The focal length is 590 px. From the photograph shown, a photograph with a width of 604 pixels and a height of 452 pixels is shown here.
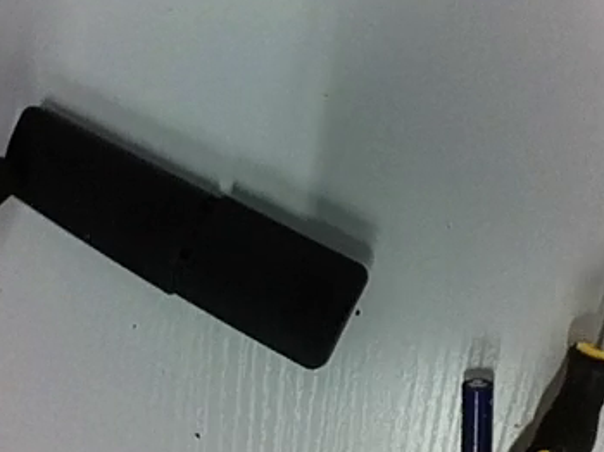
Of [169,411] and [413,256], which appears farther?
[169,411]

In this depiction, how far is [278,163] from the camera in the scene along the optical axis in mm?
203

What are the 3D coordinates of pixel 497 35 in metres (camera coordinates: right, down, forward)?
(0.063, -0.061, 0.177)

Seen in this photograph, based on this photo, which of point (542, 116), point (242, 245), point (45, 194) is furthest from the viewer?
point (45, 194)

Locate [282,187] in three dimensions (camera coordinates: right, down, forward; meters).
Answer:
(-0.007, -0.013, 0.203)

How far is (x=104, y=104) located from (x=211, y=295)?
90 millimetres

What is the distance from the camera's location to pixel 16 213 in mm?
243

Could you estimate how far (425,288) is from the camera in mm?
189

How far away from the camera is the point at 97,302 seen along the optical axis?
23.1cm

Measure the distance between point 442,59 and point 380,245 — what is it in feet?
0.21

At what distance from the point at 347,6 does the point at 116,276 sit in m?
0.13

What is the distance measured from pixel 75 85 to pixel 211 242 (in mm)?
94

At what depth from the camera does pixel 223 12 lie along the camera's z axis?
206mm

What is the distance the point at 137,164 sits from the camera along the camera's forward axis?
0.21m

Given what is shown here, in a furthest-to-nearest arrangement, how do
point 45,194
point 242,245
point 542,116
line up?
point 45,194 → point 242,245 → point 542,116

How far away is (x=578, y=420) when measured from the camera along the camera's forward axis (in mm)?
161

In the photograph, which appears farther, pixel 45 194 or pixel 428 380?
pixel 45 194

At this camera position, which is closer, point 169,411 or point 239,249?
point 239,249

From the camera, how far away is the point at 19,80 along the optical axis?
0.784 feet

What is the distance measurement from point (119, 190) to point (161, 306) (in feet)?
0.15

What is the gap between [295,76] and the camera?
199 millimetres

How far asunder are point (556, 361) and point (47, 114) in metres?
0.21

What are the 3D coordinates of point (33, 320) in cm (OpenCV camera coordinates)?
(-11.9, 4.2, 24.4)
